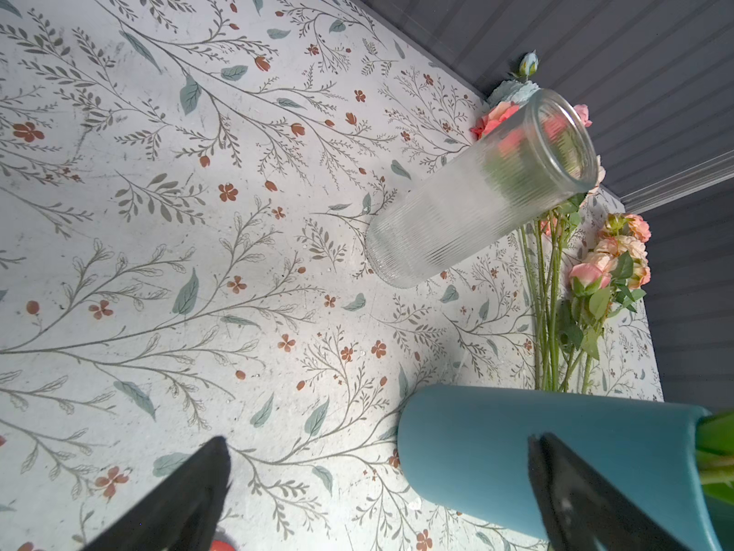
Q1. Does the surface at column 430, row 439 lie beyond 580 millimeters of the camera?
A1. no

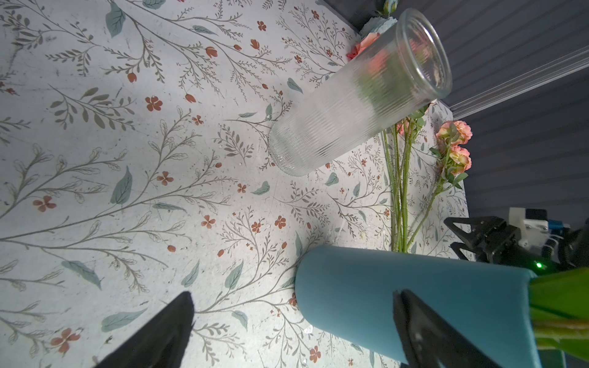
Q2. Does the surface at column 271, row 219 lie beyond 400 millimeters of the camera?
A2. no

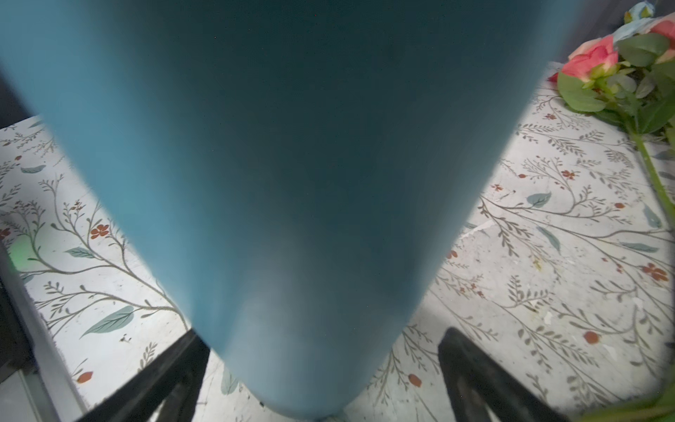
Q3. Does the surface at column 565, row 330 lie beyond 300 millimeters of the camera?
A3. no

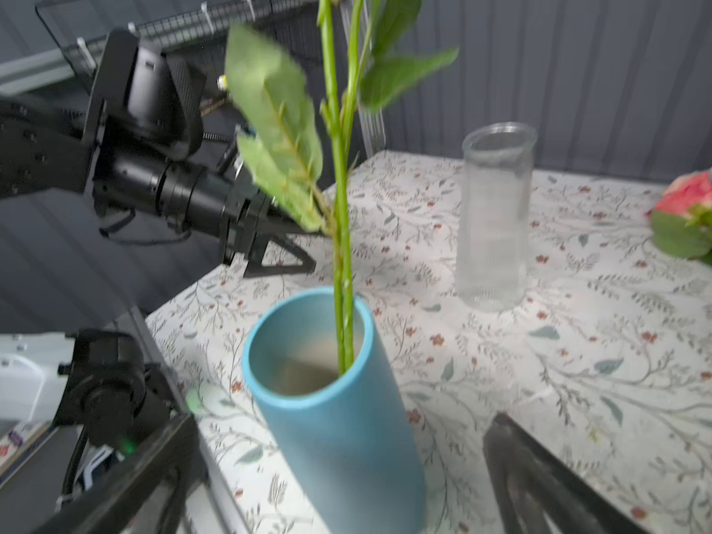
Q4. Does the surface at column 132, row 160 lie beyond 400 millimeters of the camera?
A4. no

